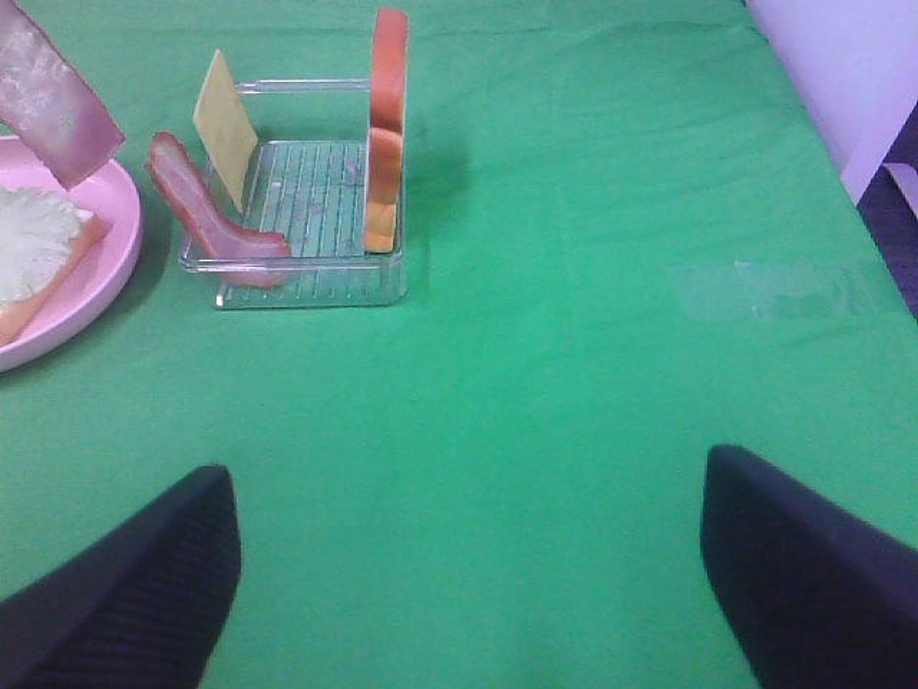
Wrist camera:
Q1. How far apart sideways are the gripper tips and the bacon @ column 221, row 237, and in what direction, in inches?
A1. Left: 5.6in

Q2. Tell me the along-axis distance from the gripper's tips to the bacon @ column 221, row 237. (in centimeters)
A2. 34.0cm

